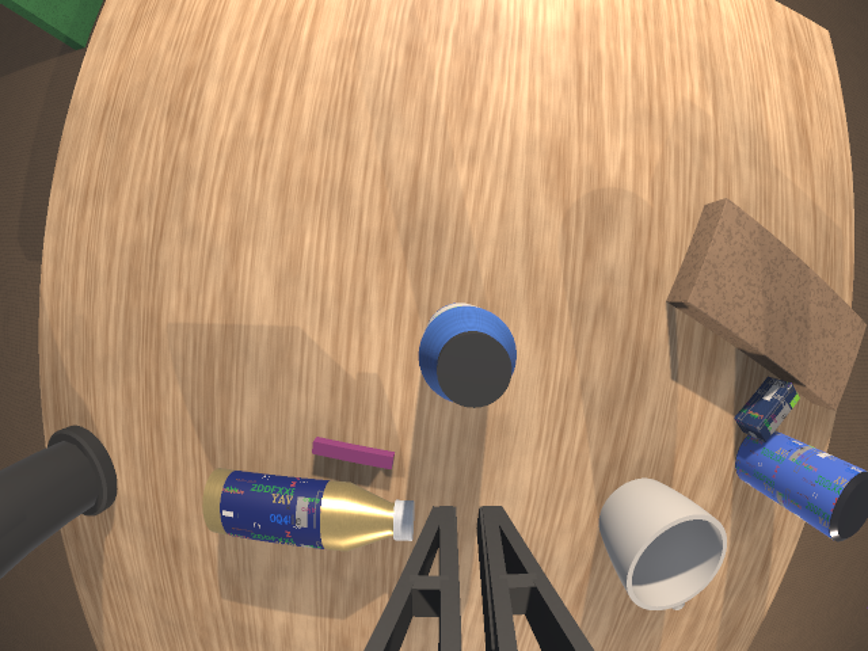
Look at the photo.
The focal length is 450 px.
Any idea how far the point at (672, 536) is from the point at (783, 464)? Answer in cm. Roughly 11 centimeters
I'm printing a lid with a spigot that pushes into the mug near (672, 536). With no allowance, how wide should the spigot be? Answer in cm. Roughly 7 centimeters
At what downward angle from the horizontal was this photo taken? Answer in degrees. Roughly 86 degrees
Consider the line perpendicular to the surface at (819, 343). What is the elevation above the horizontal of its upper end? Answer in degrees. Roughly 90 degrees
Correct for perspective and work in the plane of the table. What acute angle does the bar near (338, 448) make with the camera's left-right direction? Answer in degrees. Roughly 10 degrees
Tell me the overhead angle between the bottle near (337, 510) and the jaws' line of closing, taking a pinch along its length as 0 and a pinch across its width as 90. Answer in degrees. Roughly 0 degrees
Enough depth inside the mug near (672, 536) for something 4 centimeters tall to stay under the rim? Yes
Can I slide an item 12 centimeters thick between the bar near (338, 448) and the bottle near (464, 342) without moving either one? No
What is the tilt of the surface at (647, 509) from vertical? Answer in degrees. Roughly 3 degrees
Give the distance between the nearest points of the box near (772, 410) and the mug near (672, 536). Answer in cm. Roughly 8 centimeters
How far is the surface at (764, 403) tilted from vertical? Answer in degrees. Roughly 0 degrees
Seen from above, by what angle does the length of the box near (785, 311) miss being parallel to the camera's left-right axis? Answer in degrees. Roughly 27 degrees
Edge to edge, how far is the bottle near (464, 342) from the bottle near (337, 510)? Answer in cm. Roughly 10 centimeters
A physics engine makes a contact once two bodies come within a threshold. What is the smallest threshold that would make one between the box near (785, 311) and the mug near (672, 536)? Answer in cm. Roughly 12 centimeters
